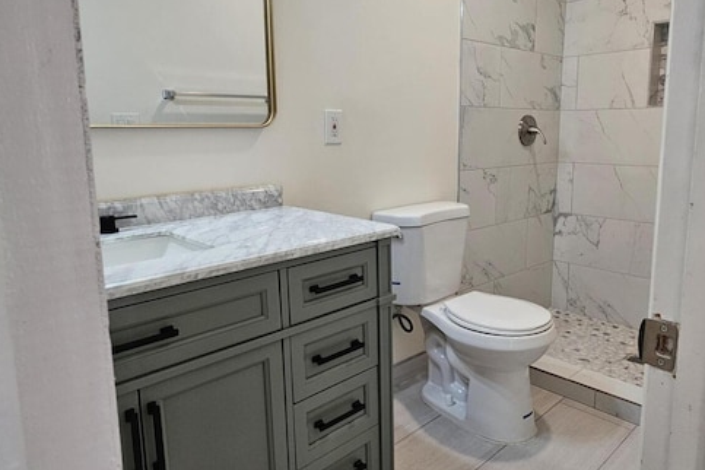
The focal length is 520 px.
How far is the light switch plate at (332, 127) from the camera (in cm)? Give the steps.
Edge pixels: (332, 109), (332, 146)
Actual size: about 13.5 cm
Apparent size = 146 - 109 = 37 px
Distance = focal length * actual size / apparent size = 520 * 13.5 / 37 = 189.7 cm
